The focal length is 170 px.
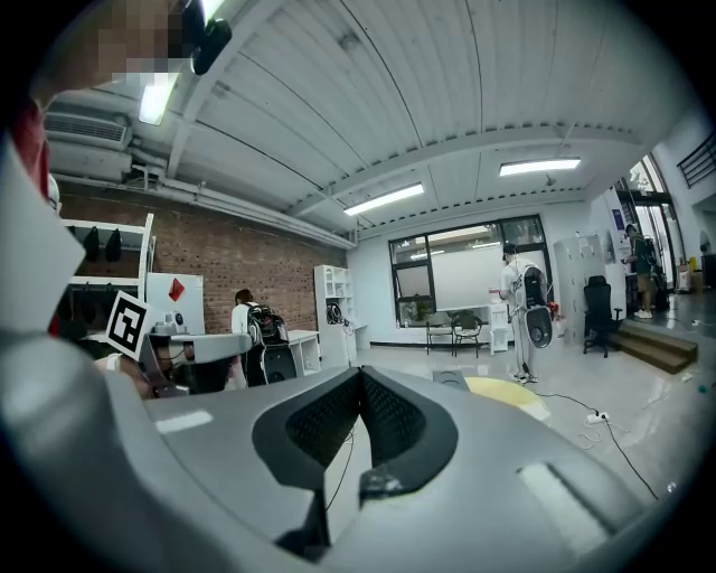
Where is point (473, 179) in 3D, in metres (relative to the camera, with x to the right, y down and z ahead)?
(1.739, -1.590, 2.054)

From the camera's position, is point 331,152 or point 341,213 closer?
point 331,152

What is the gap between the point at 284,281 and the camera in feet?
8.726

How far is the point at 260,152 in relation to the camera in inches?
54.57

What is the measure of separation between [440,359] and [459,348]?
660mm

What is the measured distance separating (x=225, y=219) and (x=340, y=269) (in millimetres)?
2309

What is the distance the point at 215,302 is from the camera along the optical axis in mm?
1711

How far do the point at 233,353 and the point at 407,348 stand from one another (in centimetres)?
361.8

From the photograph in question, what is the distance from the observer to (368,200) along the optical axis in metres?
2.120

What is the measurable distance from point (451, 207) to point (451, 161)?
55.51 inches

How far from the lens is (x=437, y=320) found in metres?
3.066

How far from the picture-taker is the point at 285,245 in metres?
2.724

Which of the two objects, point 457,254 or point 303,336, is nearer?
point 303,336

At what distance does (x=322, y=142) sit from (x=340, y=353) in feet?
9.887

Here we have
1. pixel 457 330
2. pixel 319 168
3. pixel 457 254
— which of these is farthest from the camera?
pixel 457 254

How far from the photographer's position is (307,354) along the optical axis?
2.445 metres

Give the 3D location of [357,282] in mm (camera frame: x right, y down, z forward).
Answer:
(-71, -16, 4117)

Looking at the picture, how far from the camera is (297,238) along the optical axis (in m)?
2.936

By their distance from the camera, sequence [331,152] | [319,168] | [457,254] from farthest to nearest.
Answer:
[457,254] → [319,168] → [331,152]

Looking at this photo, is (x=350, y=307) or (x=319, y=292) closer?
(x=319, y=292)

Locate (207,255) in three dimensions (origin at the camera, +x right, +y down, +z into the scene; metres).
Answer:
(-1.904, -0.343, 1.661)

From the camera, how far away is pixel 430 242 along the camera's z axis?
11.657ft

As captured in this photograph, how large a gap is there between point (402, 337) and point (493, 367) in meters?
1.960
